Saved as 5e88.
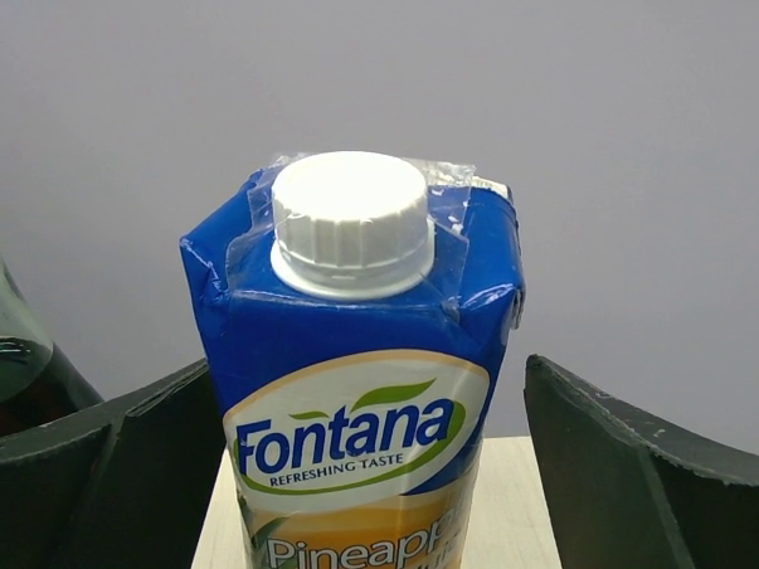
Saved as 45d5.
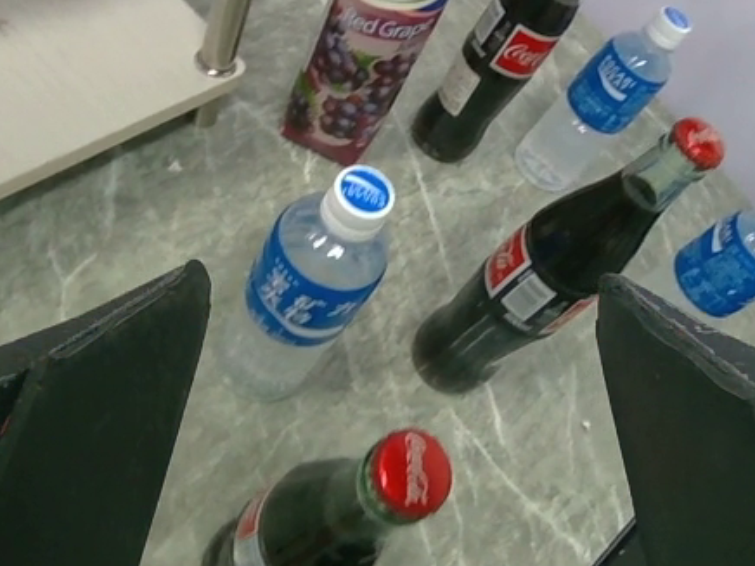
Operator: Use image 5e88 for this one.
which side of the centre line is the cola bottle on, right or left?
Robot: left
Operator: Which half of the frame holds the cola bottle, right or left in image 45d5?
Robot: right
